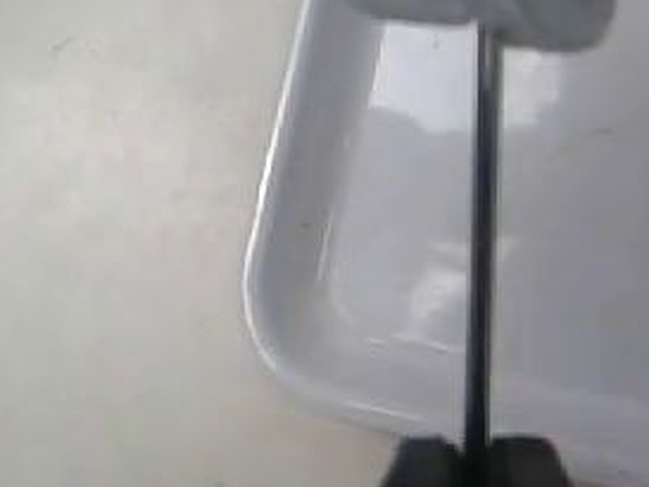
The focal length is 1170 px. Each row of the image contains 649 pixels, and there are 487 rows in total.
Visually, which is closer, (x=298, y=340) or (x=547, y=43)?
(x=547, y=43)

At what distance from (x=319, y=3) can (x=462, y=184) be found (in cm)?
5.9

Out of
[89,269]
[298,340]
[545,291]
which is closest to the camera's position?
[545,291]

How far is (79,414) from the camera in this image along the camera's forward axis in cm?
31.1

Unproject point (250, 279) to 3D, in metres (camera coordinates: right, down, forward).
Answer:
(-0.017, 0.008, 0.281)

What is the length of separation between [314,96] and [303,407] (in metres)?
0.074

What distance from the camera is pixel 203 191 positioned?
303mm

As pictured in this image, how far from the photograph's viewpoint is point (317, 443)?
27.4cm

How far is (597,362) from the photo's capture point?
24.2 cm

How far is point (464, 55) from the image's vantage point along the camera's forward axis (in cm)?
27.0

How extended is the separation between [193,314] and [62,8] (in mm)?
100

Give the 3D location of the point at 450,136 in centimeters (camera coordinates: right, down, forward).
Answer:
(2.9, -2.5, 26.8)

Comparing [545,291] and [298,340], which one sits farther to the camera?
[298,340]

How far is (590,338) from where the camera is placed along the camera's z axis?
0.799ft

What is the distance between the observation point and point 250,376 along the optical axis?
28.7 cm

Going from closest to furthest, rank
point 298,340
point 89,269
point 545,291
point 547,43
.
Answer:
point 547,43
point 545,291
point 298,340
point 89,269

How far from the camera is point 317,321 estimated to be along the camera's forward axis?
10.90 inches

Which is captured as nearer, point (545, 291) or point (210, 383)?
point (545, 291)

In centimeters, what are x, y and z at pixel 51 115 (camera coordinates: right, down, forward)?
(-7.3, -3.5, 33.2)

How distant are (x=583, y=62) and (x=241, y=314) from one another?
0.338ft

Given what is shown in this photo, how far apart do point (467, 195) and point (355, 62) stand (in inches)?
1.81

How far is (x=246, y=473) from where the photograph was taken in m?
0.283

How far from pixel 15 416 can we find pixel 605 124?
6.80 inches
